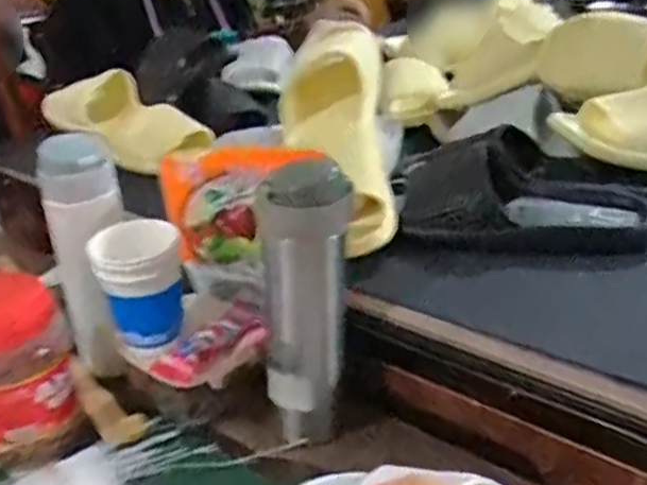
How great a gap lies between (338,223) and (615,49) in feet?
1.655

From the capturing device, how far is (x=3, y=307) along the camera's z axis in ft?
1.920

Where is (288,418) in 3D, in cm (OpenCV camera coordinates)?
(-2.8, 14.3, 60.2)

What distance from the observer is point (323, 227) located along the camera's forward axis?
552 millimetres

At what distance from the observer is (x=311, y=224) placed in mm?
549

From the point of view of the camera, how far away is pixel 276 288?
0.575 meters

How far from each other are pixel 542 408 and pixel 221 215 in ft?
0.994

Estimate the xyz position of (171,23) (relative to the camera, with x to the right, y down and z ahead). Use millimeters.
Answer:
(-280, -404, 1370)

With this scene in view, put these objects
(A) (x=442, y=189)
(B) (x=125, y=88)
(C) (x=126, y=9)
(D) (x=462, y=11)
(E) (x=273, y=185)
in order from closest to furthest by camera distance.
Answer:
(E) (x=273, y=185) → (A) (x=442, y=189) → (B) (x=125, y=88) → (D) (x=462, y=11) → (C) (x=126, y=9)

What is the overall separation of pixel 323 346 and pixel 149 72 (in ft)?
3.206

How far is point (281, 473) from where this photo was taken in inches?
23.65

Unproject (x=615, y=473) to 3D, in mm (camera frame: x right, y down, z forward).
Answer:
(203, 161, 518)

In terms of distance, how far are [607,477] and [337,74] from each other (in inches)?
17.39

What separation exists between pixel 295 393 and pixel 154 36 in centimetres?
96.5

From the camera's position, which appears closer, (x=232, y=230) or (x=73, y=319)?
(x=232, y=230)

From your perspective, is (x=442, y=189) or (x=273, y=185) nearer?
(x=273, y=185)

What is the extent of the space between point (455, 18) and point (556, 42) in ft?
1.076

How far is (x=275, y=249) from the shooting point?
56.0 centimetres

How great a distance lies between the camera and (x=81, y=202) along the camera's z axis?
0.646m

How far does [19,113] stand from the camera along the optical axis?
157.0 cm

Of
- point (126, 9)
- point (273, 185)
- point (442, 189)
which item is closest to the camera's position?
point (273, 185)

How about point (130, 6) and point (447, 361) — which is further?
point (130, 6)

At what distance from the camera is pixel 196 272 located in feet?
2.366
